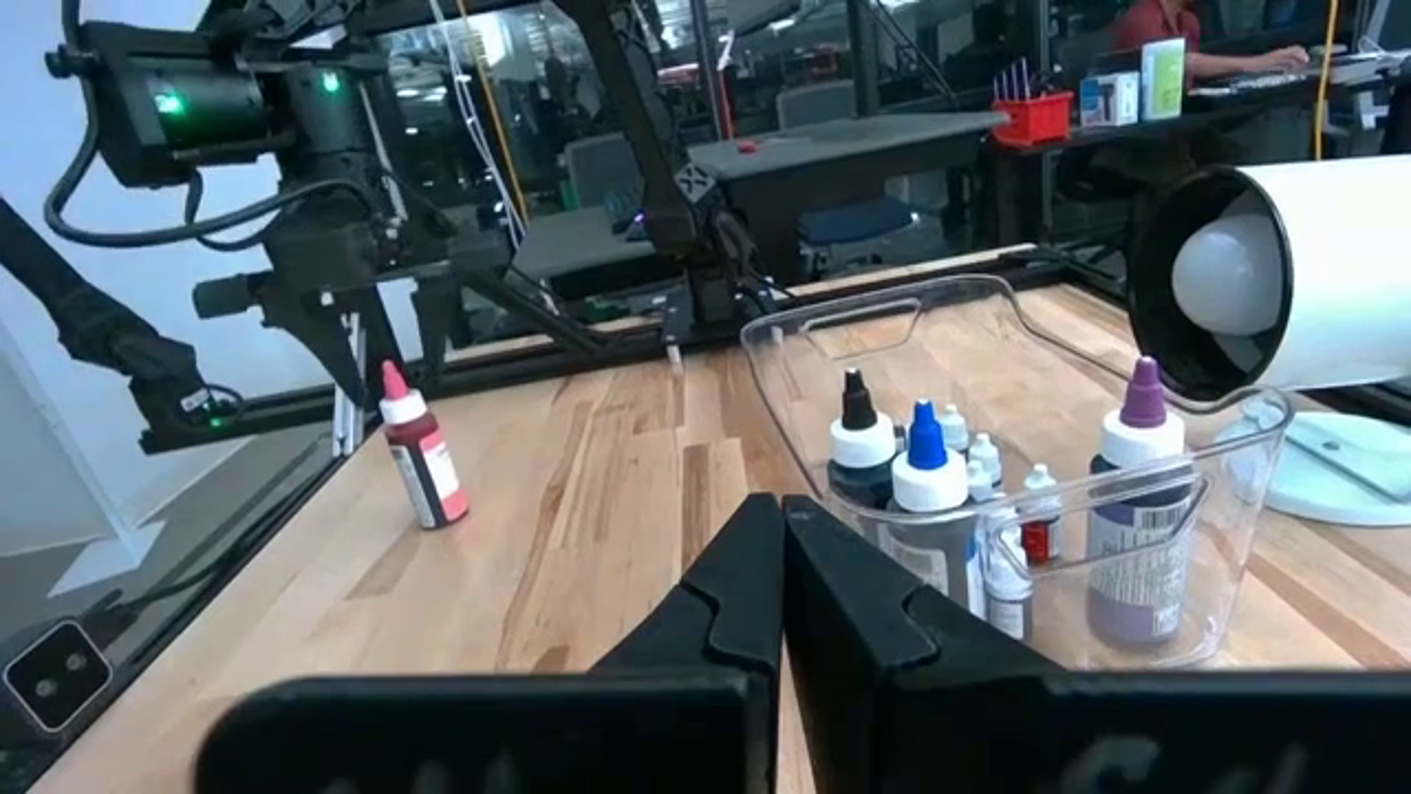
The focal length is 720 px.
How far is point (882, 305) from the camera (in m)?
0.758
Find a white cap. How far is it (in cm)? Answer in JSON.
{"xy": [982, 451], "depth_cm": 37.9}
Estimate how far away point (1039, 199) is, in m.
2.824
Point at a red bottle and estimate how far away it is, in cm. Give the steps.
Location: (408, 422)
Edge pixels: (383, 362), (448, 524)
Apparent size = √((448 − 383)² + (524 − 362)²) = 175 px
Actual size ≈ 12.0 cm
Depth = focal length × actual size / apparent size = 720 × 12.0 / 175 = 49.4 cm
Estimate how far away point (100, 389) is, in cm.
249.1
